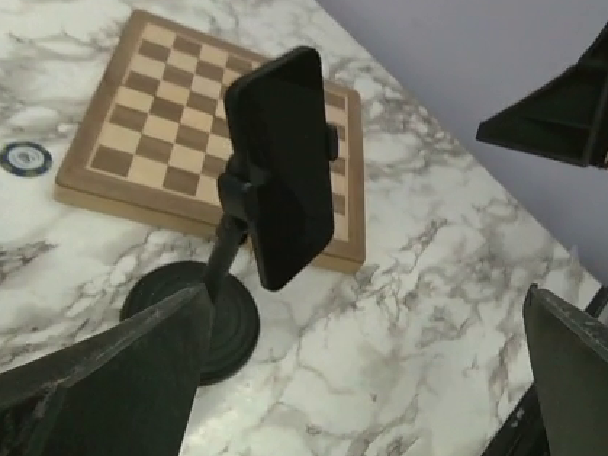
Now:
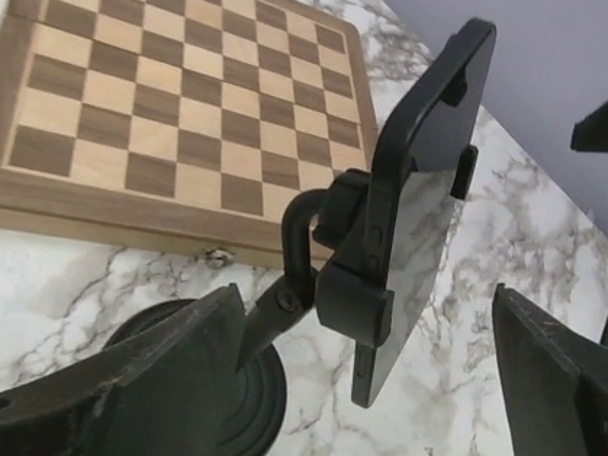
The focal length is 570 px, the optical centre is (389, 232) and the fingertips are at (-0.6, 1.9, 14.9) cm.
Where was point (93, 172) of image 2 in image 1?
[143, 175]
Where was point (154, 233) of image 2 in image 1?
[180, 217]
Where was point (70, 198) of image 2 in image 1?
[126, 190]
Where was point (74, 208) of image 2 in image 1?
[129, 197]
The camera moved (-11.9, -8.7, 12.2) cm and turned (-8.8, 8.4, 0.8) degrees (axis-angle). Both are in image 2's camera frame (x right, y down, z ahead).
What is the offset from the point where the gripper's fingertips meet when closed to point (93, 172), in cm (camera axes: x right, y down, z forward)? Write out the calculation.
Match in image 1: (143, 175)
Lens distortion: small
Corrected for the turn = (143, 175) rotated by (8.8, -8.4, -0.8) degrees = (26, 80)
Shift in y = 80 - 172 = -92 px
Pixels from centre = 80 - 232 = -152 px
Depth = (focal length * move down - pixels from centre * move ahead) / shift = (570 * (-8.7) - (-152) * 12.2) / (-92) = (-4959 - (-1854.4)) / (-92) = -3104.6 / (-92) = 33.7 cm
Right of the camera: about -17.6 cm
Down from the camera: about -3.6 cm
Offset = (right, down, depth) - fingertips = (-17.6, -3.6, 33.7) - (-0.6, 1.9, 14.9) = (-17.0, -5.5, 18.8) cm
If I closed now, would that point be between the fingertips? no
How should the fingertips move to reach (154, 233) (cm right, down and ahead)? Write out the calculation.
Match in image 1: (180, 217)
Lens distortion: small
Corrected for the turn = (180, 217) rotated by (8.8, -8.4, -0.8) degrees = (74, 128)
Shift in y = 128 - 233 = -105 px
Pixels from centre = 128 - 232 = -104 px
Depth = (focal length * move down - pixels from centre * move ahead) / shift = (570 * (-8.7) - (-104) * 12.2) / (-105) = (-4959 - (-1268.8)) / (-105) = -3690.2 / (-105) = 35.1 cm
Right of the camera = (x - centre x) * depth / focal length = (154 - 389) * 35.1 / 570 = -14.5 cm
Down from the camera = (y - centre y) * depth / focal length = (233 - 232) * 35.1 / 570 = 0.1 cm
Offset = (right, down, depth) - fingertips = (-14.5, 0.1, 35.1) - (-0.6, 1.9, 14.9) = (-13.9, -1.8, 20.2) cm
If I closed now, would that point be between the fingertips? no
